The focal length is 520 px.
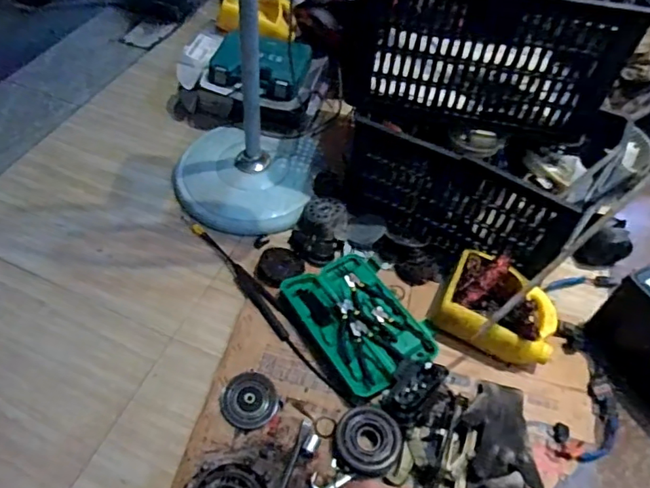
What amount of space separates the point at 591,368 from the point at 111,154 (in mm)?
1236

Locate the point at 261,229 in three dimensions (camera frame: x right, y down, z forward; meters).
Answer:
(-0.152, -0.035, 1.215)

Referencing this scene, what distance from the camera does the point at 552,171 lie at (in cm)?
109.2

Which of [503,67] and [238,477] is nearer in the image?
[238,477]

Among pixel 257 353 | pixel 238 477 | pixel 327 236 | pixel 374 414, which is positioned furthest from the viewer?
pixel 327 236

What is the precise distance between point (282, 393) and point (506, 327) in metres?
0.438

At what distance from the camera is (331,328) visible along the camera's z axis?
3.408ft

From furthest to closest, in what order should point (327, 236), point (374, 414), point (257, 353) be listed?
point (327, 236)
point (257, 353)
point (374, 414)

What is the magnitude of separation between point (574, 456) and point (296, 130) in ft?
3.203

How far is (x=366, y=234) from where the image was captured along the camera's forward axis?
1.206 metres

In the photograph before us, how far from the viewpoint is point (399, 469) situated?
895 mm

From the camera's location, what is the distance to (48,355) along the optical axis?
97.1cm

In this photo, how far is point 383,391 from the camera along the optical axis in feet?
3.156

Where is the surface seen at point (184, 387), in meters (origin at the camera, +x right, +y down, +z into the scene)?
(-0.269, 0.275, 0.973)

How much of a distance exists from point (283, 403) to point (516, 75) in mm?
749

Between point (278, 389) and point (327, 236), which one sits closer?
point (278, 389)

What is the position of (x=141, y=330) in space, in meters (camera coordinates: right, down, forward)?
(-0.379, 0.179, 1.045)

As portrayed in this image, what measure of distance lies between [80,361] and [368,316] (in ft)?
1.882

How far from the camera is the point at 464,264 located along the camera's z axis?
1078mm

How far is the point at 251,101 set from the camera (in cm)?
115.2

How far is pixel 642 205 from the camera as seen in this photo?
1.454 metres

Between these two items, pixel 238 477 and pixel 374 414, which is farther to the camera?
pixel 374 414

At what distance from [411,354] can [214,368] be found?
15.22 inches
